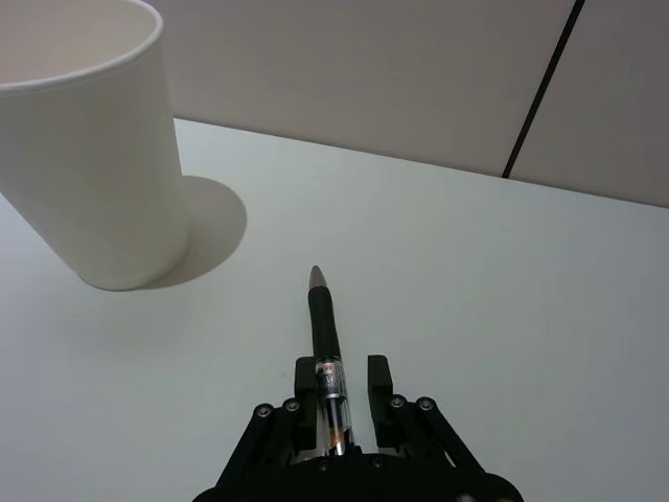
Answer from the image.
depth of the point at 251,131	316 mm
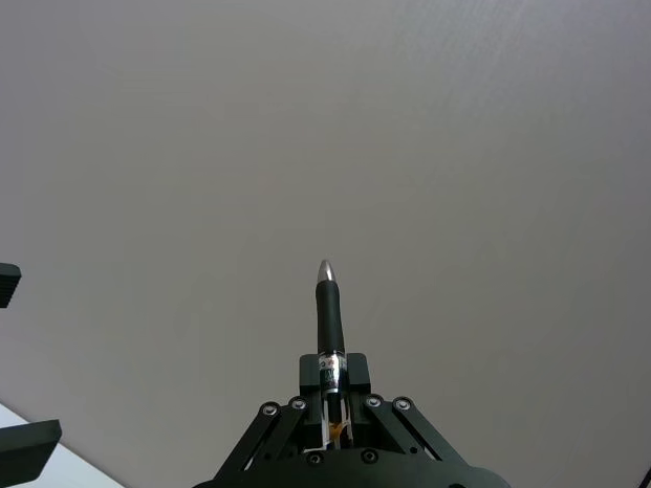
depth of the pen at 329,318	175 mm
